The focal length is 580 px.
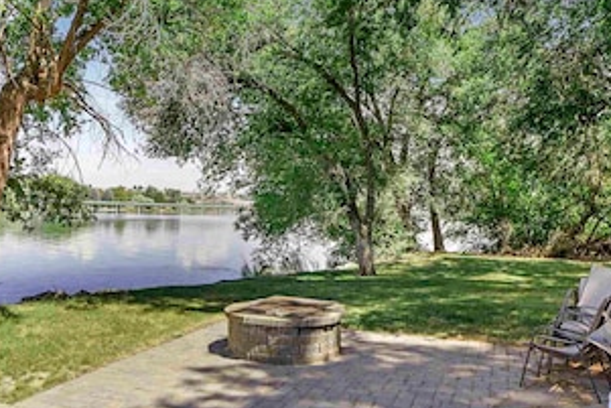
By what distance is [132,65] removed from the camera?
9.78 meters

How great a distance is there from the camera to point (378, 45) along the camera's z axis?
1369 cm

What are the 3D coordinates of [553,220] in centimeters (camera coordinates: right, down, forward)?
(958, 68, 2332)

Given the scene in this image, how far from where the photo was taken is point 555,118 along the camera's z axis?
15.4 metres

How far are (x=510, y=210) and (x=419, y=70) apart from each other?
10.0 m

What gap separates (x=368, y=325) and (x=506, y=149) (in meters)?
12.2

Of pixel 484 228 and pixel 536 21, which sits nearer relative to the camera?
pixel 536 21

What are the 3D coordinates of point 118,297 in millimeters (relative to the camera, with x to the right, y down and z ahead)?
(-3571, 1782, 10679)

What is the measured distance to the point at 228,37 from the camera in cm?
1097

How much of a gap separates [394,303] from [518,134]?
356 inches

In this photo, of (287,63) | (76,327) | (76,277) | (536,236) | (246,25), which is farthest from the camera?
(536,236)

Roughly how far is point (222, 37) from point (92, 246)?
22680 mm

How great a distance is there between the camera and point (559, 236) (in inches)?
916

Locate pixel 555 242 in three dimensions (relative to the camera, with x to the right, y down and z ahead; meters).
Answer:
(9.64, 1.55, 23.24)

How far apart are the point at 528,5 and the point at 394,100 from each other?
7595mm

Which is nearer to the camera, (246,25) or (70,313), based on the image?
(70,313)

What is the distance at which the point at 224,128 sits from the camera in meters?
13.1

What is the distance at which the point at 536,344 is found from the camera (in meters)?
5.67

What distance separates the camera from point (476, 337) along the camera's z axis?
7436mm

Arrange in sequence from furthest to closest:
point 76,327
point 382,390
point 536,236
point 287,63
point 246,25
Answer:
point 536,236 → point 287,63 → point 246,25 → point 76,327 → point 382,390

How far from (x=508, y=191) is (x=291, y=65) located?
13246 mm

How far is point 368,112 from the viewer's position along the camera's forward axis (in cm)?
1648
